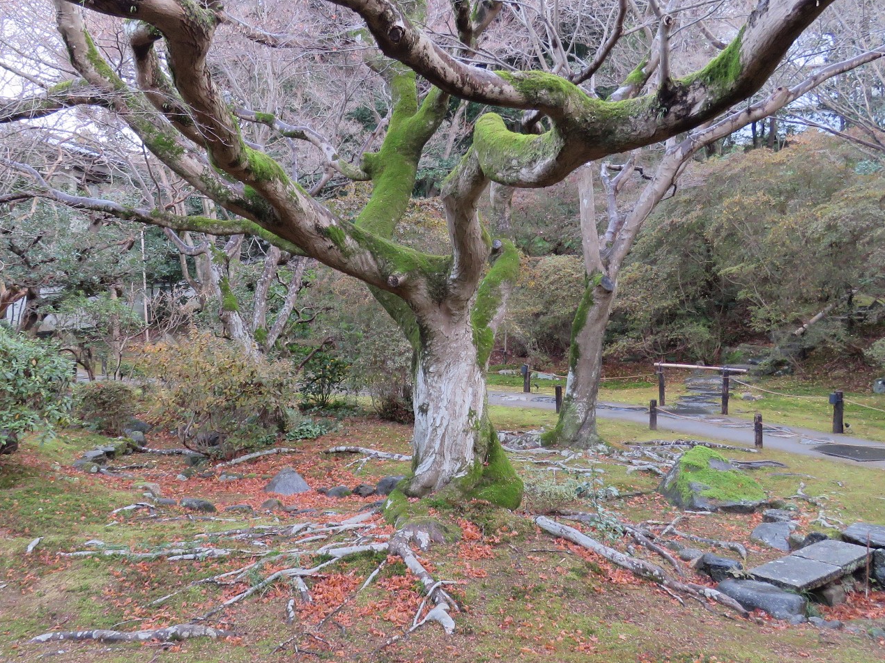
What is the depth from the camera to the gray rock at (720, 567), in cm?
544.1
